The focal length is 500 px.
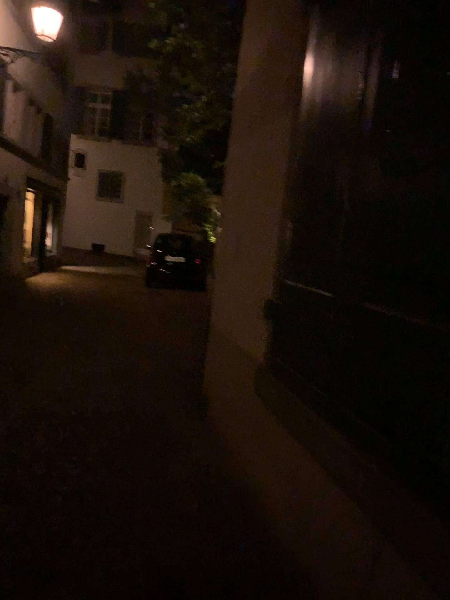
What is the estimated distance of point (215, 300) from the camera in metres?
3.42

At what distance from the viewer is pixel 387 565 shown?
4.77ft

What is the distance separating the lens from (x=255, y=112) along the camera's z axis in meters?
3.07

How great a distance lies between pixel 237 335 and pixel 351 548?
5.15 feet

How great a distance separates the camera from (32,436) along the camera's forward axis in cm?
357

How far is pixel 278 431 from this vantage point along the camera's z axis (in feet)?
7.65

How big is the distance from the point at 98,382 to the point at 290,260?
3088 mm

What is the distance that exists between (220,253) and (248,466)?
1.42m

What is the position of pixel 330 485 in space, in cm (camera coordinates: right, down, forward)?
(39, 71, 185)

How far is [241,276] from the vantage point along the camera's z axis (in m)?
3.13

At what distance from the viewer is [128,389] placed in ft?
15.8

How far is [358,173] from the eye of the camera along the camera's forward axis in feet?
5.96

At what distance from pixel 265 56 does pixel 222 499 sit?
262 centimetres

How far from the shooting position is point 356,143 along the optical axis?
6.08ft

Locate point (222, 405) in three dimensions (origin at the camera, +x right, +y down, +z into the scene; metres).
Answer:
(-0.01, 0.73, 3.25)

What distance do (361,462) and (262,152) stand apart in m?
1.95

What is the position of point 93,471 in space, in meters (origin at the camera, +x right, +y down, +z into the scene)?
(-0.82, 1.12, 3.14)
